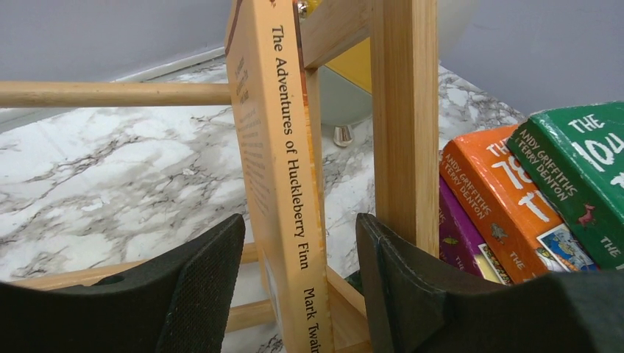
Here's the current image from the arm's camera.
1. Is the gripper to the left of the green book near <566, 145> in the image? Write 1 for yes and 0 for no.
1
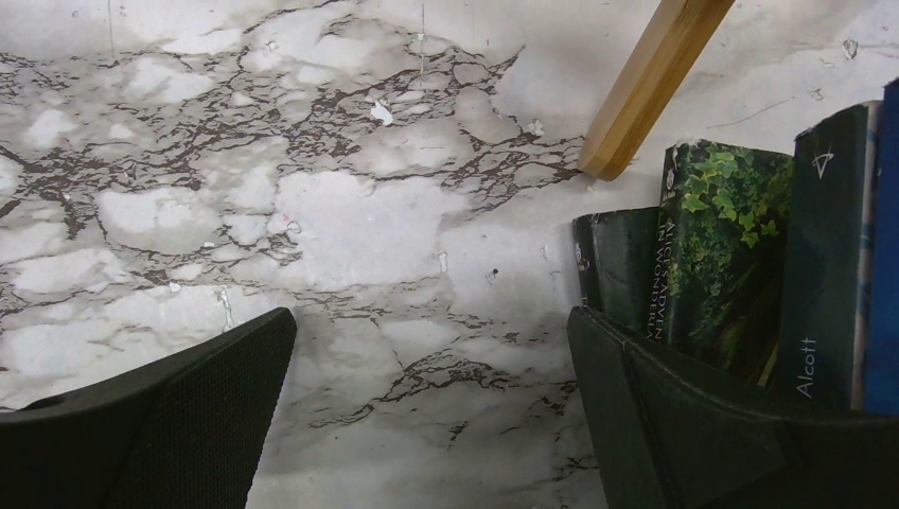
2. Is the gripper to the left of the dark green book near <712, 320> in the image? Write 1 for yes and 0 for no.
1
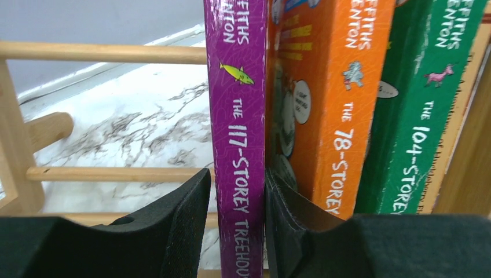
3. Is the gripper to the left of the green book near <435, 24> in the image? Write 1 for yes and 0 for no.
1
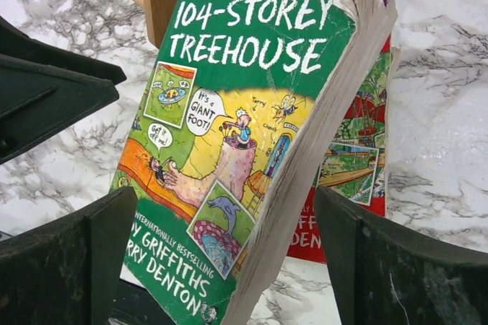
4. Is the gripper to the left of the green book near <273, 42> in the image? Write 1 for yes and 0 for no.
1
